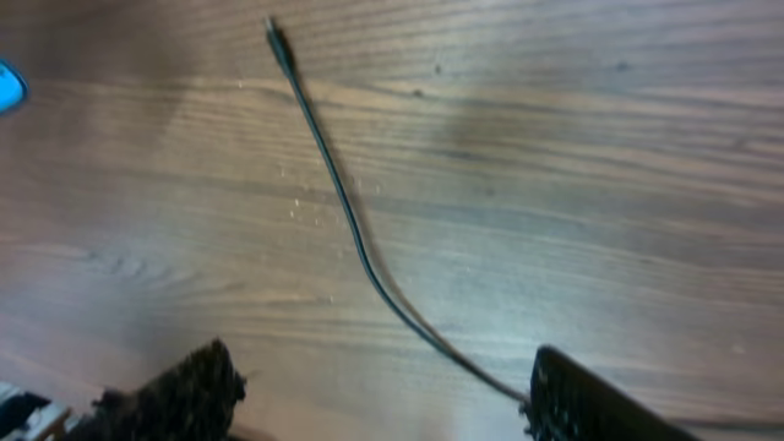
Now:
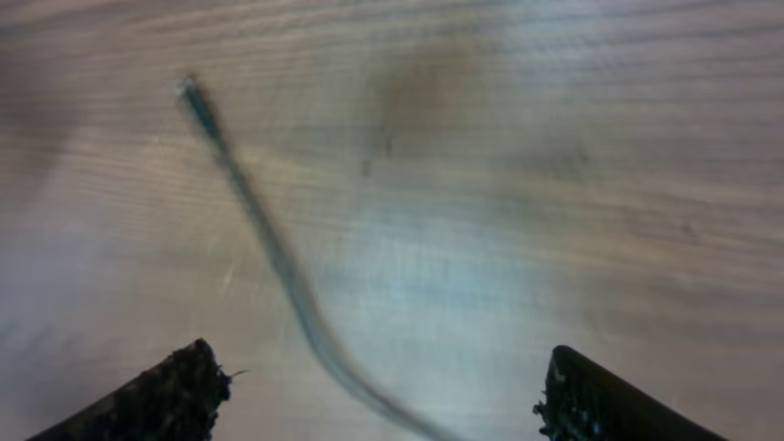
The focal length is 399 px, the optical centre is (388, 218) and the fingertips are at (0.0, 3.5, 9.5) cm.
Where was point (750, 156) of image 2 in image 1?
out of view
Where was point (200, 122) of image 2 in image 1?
[281, 56]
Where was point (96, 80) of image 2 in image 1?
[199, 23]
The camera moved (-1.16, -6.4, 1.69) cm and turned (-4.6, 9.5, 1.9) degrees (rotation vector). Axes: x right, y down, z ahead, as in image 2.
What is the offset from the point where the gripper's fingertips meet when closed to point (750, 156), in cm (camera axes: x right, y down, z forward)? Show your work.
In image 1: out of view, so can't triangulate
Depth by eye ~ 17.1 cm
Right of the camera ~ 15.7 cm
Down from the camera ~ -2.7 cm
From the fingertips = (right, down, depth) - fingertips = (15.7, -2.7, 17.1) - (0.0, 3.5, 9.5) = (15.7, -6.2, 7.6) cm
Would the fingertips close on that exact spot? no
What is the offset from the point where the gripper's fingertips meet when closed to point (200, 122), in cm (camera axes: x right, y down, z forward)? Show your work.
In image 1: (281, 56)
Lens distortion: small
Corrected for the turn = (281, 56) rotated by (4.6, -9.5, -1.9) degrees = (194, 11)
Shift in y = 11 - 122 = -111 px
Pixels from centre = 11 - 218 = -207 px
Depth = (focal length * move down - pixels from centre * move ahead) / shift = (399 * (-6.4) - (-207) * 1.69) / (-111) = (-2553.6 - (-349.83)) / (-111) = -2203.77 / (-111) = 19.9 cm
Right of the camera = (x - centre x) * depth / focal length = (200 - 388) * 19.9 / 399 = -9.4 cm
Down from the camera = (y - centre y) * depth / focal length = (122 - 218) * 19.9 / 399 = -4.8 cm
From the fingertips = (right, down, depth) - fingertips = (-9.4, -4.8, 19.9) - (0.0, 3.5, 9.5) = (-9.4, -8.3, 10.4) cm
Would the fingertips close on that exact spot? no
